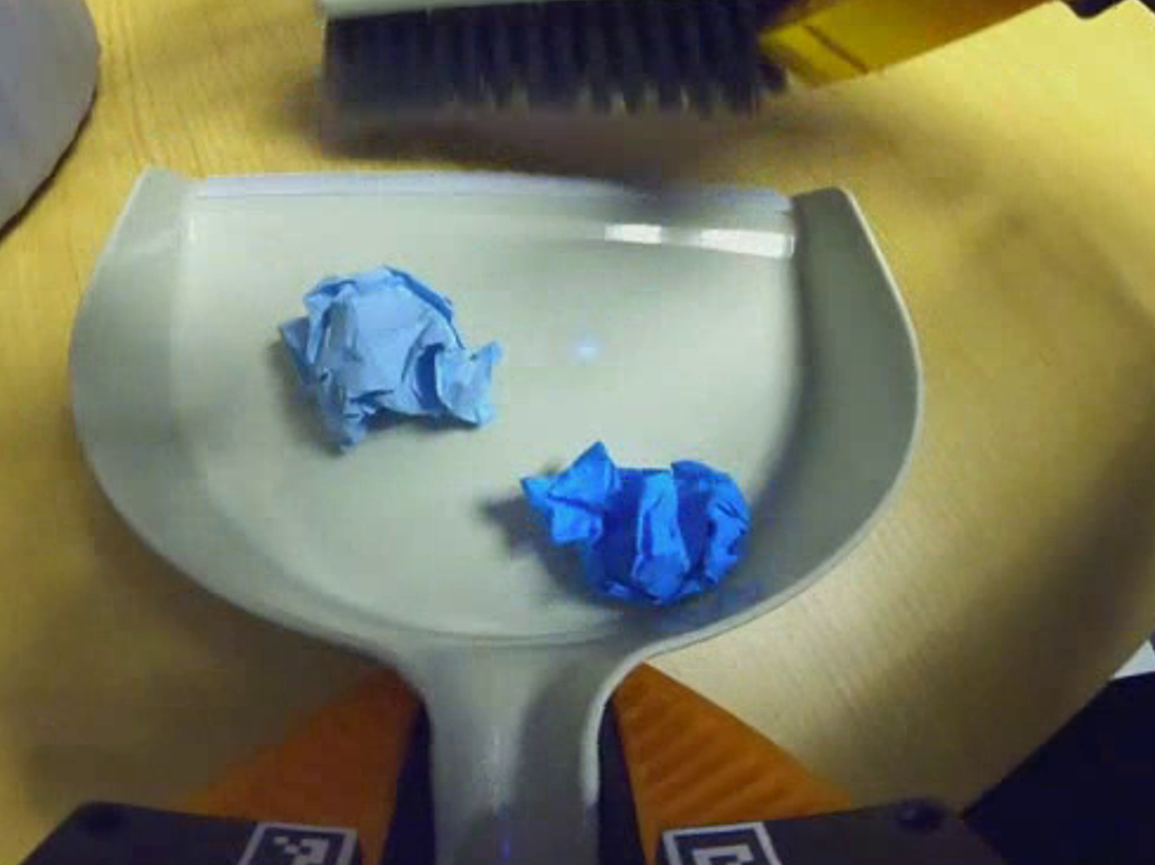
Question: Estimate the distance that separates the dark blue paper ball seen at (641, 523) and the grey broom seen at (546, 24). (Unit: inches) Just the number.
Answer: 5.0

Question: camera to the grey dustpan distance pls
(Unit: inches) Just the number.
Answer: 6.8

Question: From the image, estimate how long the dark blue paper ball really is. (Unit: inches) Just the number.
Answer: 1.6

